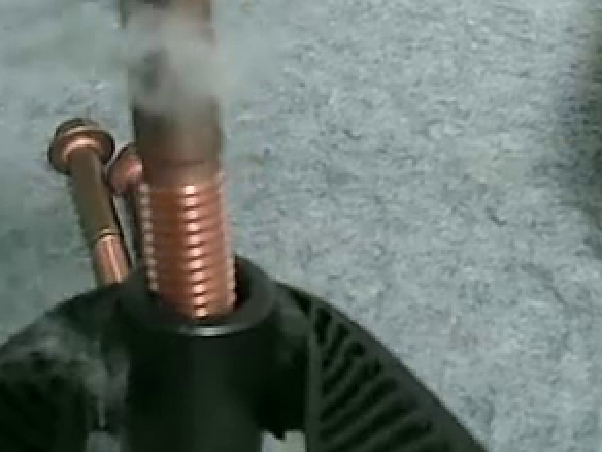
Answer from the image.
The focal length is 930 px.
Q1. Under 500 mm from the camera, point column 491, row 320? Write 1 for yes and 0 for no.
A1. 1

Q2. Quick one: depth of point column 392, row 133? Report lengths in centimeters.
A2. Point column 392, row 133 lies at roughly 31.4 cm from the camera.

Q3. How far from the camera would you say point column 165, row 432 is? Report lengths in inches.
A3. Along the camera's viewing axis, point column 165, row 432 is 4.5 in out.

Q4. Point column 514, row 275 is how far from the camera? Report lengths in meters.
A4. From the viewpoint of this photo, point column 514, row 275 is 0.269 m away.

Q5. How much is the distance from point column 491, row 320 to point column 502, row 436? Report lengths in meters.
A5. Going straight from point column 491, row 320 to point column 502, row 436 covers 0.035 m.

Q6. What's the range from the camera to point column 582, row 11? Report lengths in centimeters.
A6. Point column 582, row 11 sits 37.3 cm from the camera.

